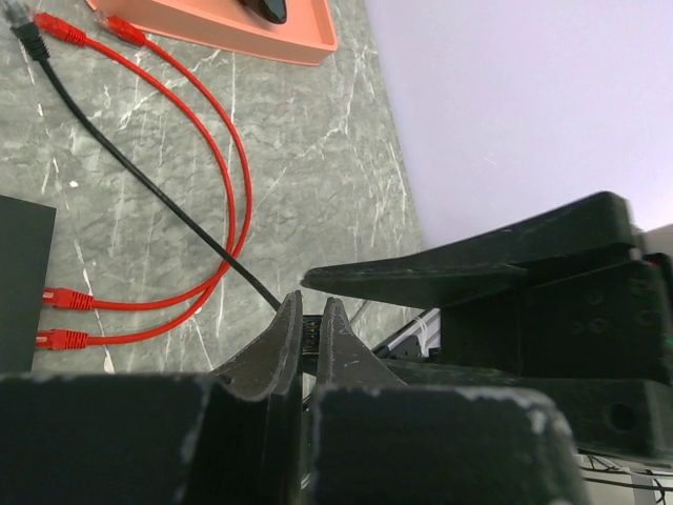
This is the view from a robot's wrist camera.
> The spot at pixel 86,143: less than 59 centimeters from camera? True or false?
true
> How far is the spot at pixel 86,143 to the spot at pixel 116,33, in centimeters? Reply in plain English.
Straight-line distance, the spot at pixel 86,143 to the spot at pixel 116,33: 10.8 centimeters.
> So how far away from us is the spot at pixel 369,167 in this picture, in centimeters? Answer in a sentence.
Seen from the camera, the spot at pixel 369,167 lies at a depth of 66.8 centimeters.
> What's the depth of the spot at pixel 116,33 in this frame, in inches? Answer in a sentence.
The spot at pixel 116,33 lies at roughly 13.8 inches from the camera.
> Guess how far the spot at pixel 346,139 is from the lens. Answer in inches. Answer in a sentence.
The distance between the lens and the spot at pixel 346,139 is 24.7 inches.
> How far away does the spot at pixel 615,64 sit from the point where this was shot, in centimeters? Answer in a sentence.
The distance from the camera to the spot at pixel 615,64 is 60.3 centimeters.
